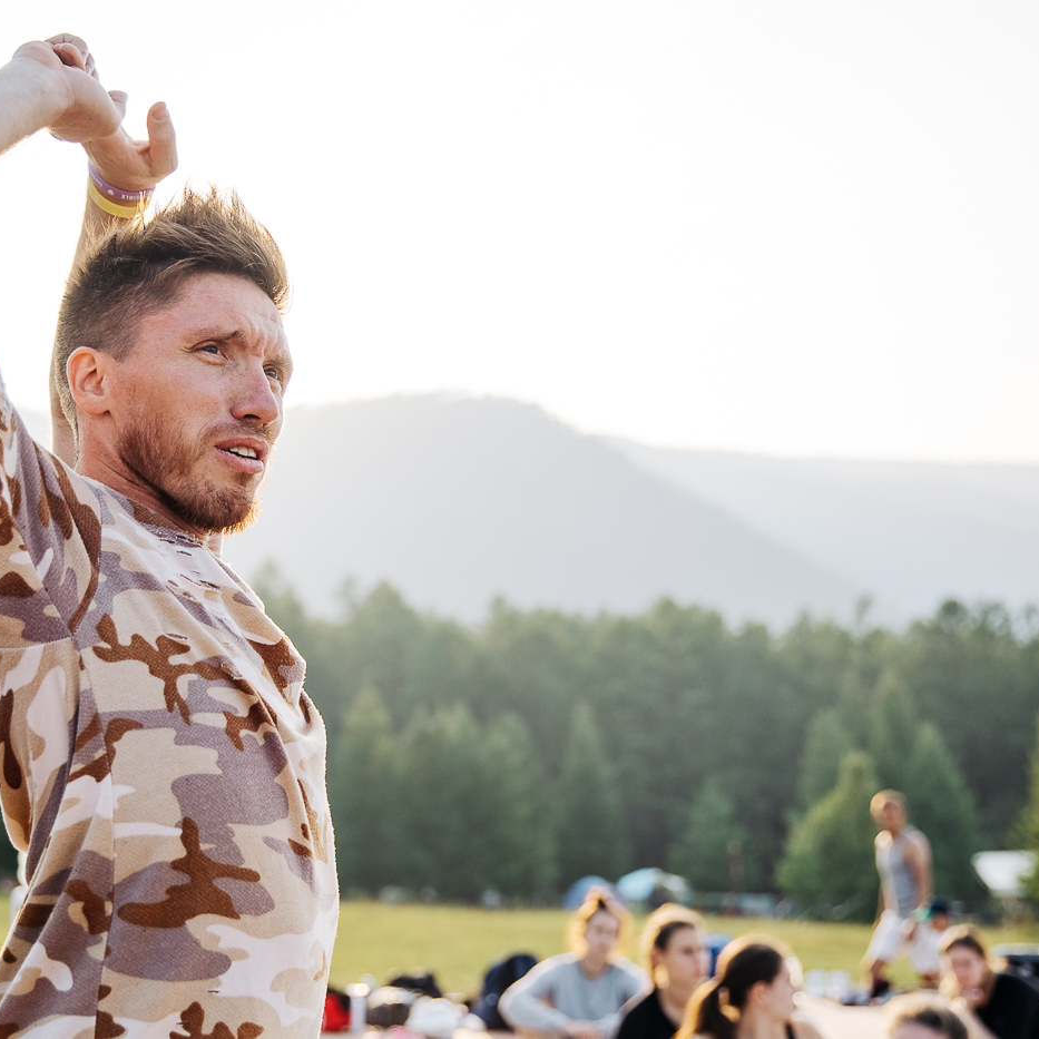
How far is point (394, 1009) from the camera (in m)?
7.812
